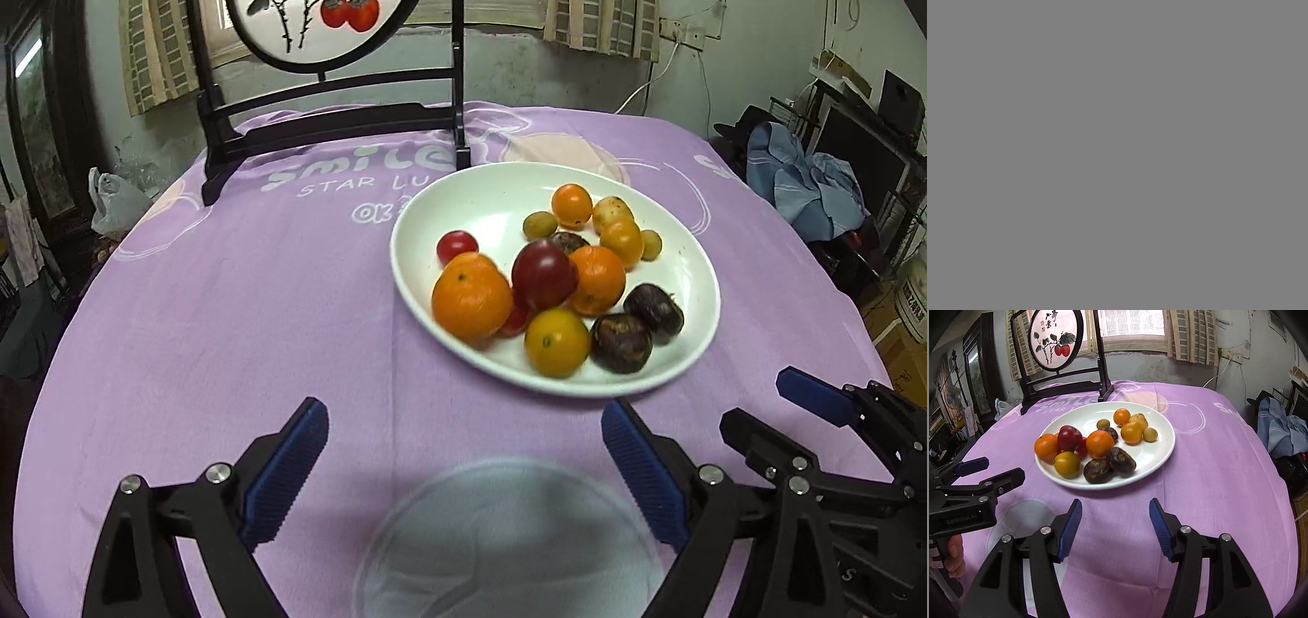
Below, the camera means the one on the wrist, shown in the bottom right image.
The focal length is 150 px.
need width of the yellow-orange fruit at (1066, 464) 37 millimeters
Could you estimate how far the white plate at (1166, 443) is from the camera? 239 millimeters
